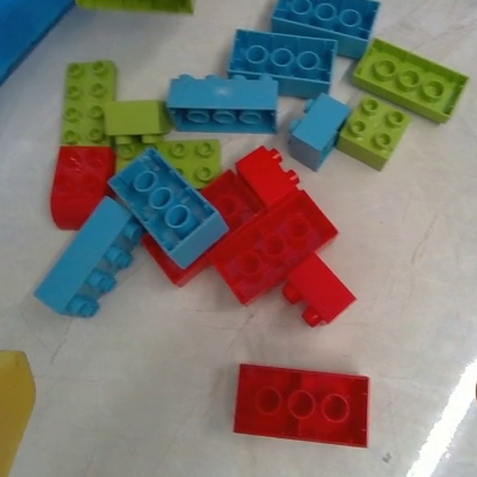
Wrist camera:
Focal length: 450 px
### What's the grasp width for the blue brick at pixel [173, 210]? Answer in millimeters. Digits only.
31

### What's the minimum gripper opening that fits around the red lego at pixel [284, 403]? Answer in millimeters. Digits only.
30

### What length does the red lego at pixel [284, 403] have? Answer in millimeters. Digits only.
62

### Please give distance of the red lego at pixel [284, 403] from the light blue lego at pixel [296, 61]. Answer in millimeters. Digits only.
191

